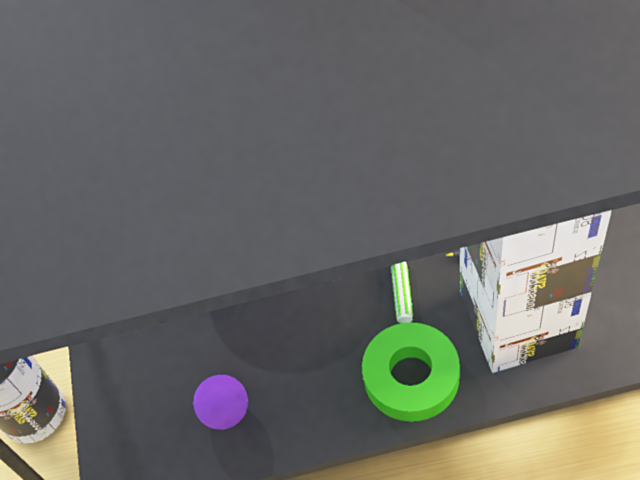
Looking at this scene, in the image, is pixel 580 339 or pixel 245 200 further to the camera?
pixel 580 339

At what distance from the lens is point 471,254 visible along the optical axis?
68.2 centimetres

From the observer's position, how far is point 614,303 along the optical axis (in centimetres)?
75.1

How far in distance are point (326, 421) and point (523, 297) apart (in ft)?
0.60

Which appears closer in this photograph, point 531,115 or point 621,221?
point 531,115

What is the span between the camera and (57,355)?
79.6 cm

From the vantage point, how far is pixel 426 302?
0.77 metres

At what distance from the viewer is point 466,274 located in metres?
0.72

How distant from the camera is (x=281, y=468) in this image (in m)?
0.71

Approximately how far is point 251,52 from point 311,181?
0.10 m

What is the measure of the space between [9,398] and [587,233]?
41.1 cm

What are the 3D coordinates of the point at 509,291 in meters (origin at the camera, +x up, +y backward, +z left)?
(-0.033, -0.630, -0.122)

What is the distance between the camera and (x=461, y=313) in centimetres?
76.1

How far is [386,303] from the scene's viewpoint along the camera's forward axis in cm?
77.3

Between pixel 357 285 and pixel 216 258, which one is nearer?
pixel 216 258

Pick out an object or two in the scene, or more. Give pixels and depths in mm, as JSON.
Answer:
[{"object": "screwdriver", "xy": [402, 293], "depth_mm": 763}]

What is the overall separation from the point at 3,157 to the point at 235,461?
29.1cm

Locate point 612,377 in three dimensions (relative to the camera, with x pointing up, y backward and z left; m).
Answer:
(-0.101, -0.719, -0.215)
